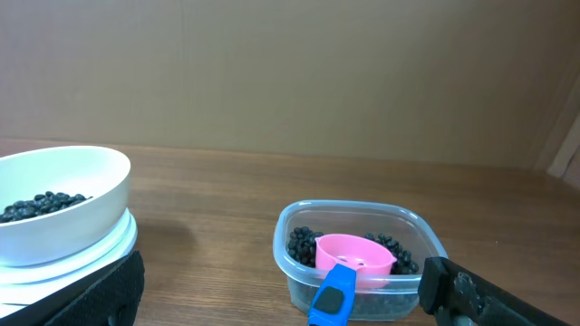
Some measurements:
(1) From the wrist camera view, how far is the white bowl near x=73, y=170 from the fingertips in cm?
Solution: 38.9 centimeters away.
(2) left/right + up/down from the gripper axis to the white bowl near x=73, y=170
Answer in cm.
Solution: Go 27.4 centimeters left and 9.3 centimeters down.
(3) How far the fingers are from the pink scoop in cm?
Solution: 24.0 centimeters.
